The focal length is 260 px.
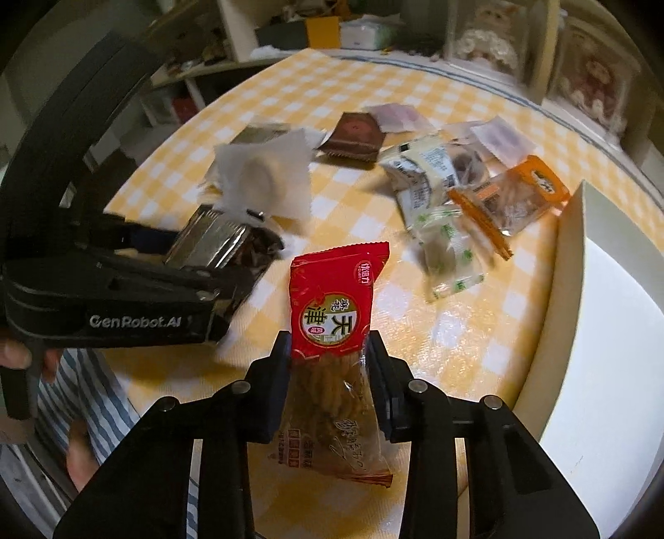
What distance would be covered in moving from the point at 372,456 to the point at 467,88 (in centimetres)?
39.6

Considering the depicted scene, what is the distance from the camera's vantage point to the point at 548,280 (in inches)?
5.29

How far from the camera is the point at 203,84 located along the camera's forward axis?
62.4cm

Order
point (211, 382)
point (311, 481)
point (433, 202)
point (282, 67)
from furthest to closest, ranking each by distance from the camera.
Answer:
point (282, 67), point (433, 202), point (211, 382), point (311, 481)

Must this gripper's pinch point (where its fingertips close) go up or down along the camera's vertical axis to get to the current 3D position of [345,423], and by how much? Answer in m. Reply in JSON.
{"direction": "down", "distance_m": 0.030}

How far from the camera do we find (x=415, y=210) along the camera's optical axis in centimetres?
16.1

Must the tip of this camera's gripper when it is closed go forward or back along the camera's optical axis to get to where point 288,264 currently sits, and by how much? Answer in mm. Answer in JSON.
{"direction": "forward", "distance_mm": 37}

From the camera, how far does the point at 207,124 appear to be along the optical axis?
0.248 meters

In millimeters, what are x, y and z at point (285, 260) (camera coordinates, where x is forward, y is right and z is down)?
(168, -27, -7)

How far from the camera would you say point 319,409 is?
10.2 cm

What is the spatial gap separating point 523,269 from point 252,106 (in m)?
0.328

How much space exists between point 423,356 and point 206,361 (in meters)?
0.131

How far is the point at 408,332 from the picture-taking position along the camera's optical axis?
14.0 cm

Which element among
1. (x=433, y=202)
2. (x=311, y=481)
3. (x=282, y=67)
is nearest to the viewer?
(x=311, y=481)

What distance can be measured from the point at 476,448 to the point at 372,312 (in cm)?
10.0

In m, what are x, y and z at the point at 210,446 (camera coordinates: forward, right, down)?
(0.050, -0.030, 0.045)

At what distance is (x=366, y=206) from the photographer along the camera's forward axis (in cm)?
18.0

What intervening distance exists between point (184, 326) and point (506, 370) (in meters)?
0.181

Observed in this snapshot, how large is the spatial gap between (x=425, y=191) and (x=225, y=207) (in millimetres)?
136

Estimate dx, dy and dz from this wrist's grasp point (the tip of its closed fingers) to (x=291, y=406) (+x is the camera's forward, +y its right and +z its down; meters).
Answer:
(-0.024, -0.017, 0.025)

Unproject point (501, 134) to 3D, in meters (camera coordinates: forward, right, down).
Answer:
(0.175, 0.163, -0.128)

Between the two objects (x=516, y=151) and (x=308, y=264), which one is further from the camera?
(x=516, y=151)

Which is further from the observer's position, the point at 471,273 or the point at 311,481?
the point at 471,273

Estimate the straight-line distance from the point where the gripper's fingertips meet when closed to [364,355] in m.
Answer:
0.025

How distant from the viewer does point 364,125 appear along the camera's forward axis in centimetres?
20.3

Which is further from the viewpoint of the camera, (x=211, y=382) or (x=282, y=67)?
(x=282, y=67)

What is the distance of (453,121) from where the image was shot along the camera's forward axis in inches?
8.33
